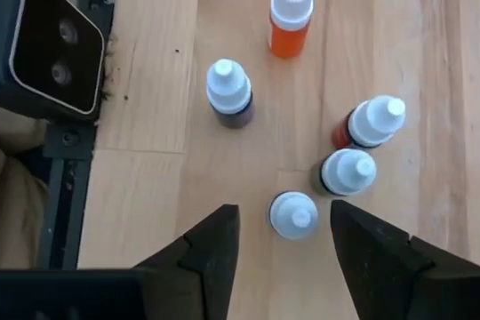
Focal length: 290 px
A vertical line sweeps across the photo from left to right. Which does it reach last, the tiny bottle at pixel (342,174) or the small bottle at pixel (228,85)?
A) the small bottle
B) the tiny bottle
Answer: B) the tiny bottle
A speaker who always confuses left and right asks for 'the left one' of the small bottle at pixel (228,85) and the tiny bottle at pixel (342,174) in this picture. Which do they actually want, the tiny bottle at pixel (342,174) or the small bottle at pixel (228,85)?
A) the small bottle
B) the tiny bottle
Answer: B) the tiny bottle
